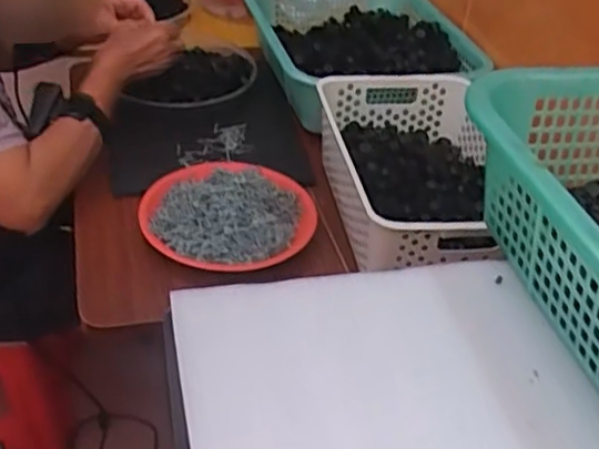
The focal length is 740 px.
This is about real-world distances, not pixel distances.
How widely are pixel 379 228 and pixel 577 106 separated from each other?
0.244 meters

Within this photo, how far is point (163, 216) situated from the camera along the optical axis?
807 millimetres

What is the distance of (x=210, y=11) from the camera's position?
144.0 centimetres

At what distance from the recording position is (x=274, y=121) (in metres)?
1.013

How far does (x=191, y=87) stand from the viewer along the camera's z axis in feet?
3.340

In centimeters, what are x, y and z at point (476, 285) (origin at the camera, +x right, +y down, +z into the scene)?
(11.1, 3.8, 46.5)

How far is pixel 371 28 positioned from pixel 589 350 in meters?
1.034

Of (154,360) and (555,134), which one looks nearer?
(555,134)

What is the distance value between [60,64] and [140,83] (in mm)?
248

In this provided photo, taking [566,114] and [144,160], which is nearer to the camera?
[566,114]

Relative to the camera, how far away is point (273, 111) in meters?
1.022

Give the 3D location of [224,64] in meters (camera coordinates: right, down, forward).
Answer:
(-0.111, -0.237, 1.092)

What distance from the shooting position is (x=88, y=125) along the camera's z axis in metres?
0.860

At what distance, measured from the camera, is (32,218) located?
2.699 feet

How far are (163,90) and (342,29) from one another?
476mm

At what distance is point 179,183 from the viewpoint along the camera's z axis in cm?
86.8

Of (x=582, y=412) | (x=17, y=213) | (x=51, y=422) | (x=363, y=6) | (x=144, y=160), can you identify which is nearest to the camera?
(x=582, y=412)

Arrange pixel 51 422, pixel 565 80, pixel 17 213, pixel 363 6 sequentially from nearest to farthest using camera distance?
pixel 565 80, pixel 17 213, pixel 51 422, pixel 363 6

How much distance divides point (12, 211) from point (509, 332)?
58.2 centimetres

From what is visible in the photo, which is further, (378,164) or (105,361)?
(105,361)

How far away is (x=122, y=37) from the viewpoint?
927 mm

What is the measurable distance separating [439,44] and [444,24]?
0.145ft

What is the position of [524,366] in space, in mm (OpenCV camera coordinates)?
(127, 80, 420)
